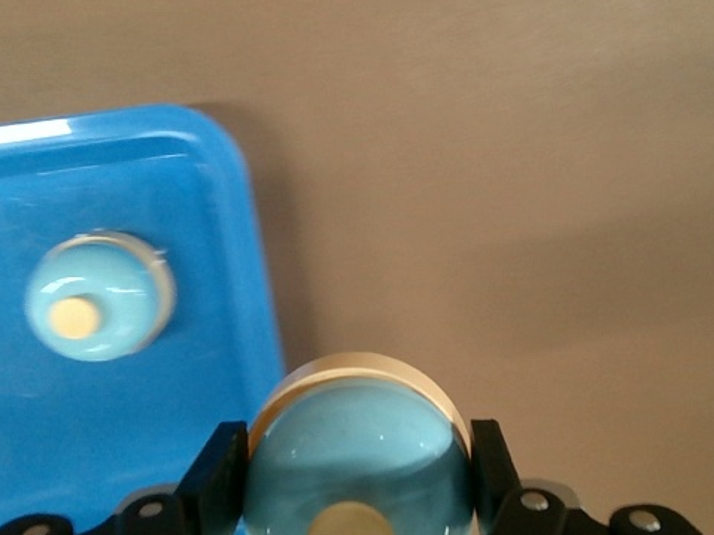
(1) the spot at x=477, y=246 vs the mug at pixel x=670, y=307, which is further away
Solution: Not found.
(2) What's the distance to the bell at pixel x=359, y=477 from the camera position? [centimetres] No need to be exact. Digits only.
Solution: 13
